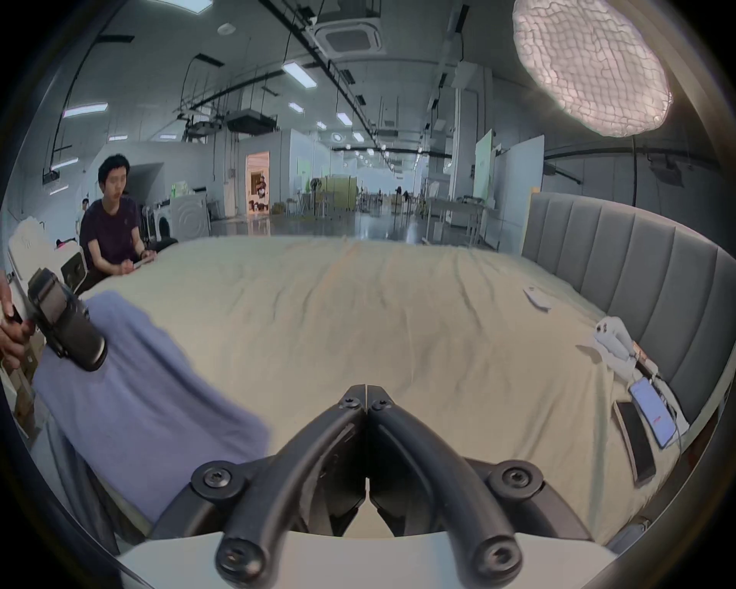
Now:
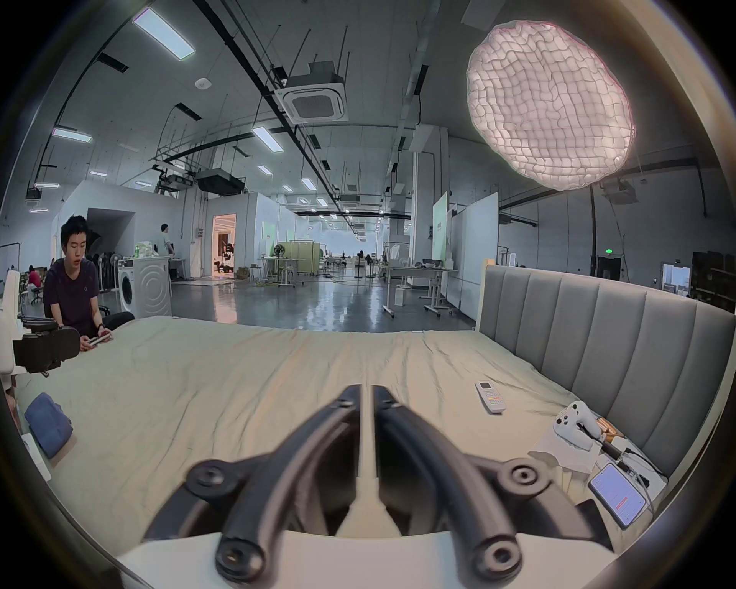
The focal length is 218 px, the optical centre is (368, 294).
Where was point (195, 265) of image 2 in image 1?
[229, 205]
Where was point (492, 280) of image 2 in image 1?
[537, 206]
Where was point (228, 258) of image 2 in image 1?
[262, 196]
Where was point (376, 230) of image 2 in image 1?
[414, 168]
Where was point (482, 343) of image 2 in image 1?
[524, 264]
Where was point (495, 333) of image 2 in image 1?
[537, 256]
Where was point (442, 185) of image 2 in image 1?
[485, 124]
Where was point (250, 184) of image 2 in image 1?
[282, 122]
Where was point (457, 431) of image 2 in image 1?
[511, 316]
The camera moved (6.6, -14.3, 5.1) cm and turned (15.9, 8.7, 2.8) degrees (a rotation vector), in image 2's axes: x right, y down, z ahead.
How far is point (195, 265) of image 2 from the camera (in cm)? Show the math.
Same point in image 1: (229, 205)
Lens distortion: too large to triangulate
Depth by eye ≈ 573.4 cm
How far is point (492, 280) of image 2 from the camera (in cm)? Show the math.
Same point in image 1: (537, 206)
Lens distortion: too large to triangulate
Depth by eye ≈ 93.5 cm
